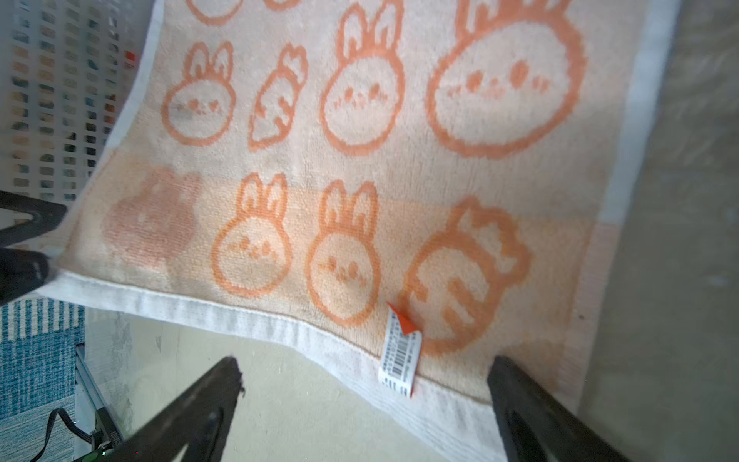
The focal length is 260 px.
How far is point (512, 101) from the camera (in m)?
0.092
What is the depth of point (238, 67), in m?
0.164
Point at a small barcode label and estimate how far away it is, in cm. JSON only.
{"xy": [399, 360], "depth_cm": 11.8}
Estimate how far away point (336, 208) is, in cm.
13.1
